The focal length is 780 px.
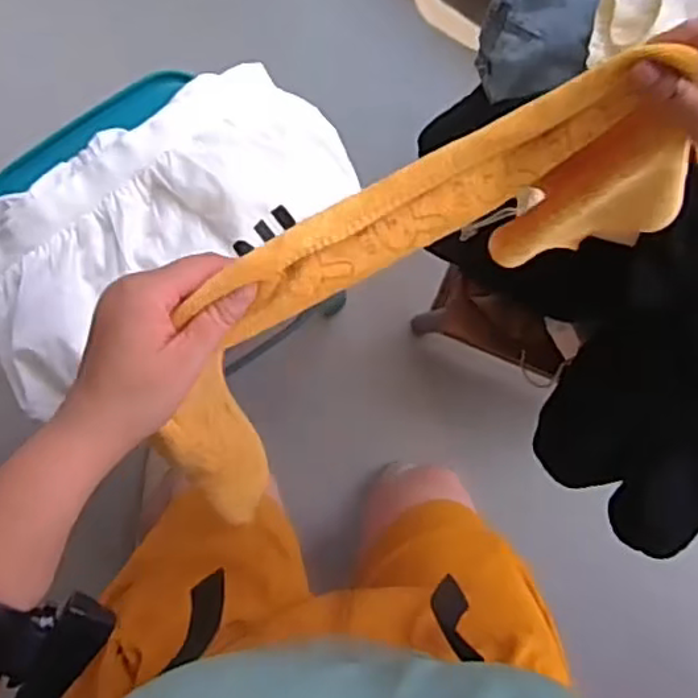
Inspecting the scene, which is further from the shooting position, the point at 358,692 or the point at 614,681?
the point at 614,681

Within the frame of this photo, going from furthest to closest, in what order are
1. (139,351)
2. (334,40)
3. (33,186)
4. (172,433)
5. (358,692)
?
1. (334,40)
2. (33,186)
3. (172,433)
4. (139,351)
5. (358,692)

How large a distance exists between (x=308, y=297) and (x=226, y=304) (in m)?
0.048

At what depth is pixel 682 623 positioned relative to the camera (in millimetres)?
1432

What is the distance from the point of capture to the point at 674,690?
144.2 centimetres

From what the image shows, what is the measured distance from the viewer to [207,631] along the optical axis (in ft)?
1.668

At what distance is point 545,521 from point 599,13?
1001mm

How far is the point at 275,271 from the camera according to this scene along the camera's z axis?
0.445 metres

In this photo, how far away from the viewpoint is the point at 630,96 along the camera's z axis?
16.72 inches

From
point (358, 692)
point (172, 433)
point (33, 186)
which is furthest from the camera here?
point (33, 186)

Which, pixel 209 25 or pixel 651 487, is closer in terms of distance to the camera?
pixel 651 487

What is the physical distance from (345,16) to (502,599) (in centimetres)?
103.6

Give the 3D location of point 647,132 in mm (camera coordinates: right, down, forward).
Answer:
(170, -123, 452)

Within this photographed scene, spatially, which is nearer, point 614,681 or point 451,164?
point 451,164

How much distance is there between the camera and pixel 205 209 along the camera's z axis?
79.5 cm

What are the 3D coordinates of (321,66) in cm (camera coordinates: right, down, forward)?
(-5.0, -50.6, 141.4)

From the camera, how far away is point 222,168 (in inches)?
31.19

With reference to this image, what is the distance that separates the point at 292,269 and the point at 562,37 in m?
0.485

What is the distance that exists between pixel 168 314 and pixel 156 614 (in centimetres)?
30.3

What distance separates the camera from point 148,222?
0.803 m

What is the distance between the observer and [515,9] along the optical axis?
81.2cm

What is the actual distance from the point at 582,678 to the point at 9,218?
1.295 m

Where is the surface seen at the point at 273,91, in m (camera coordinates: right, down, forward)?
(-0.080, -0.272, 0.834)
